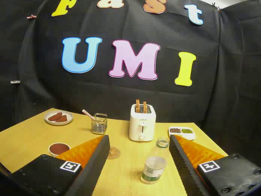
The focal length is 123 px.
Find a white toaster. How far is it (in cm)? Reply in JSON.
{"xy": [142, 122], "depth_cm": 52.5}
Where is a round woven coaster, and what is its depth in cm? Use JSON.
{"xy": [113, 152], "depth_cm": 42.9}
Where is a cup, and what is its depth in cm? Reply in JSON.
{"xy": [59, 149], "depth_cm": 28.9}
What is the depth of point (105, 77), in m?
0.84
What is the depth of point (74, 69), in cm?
80.8
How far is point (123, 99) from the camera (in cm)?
86.6
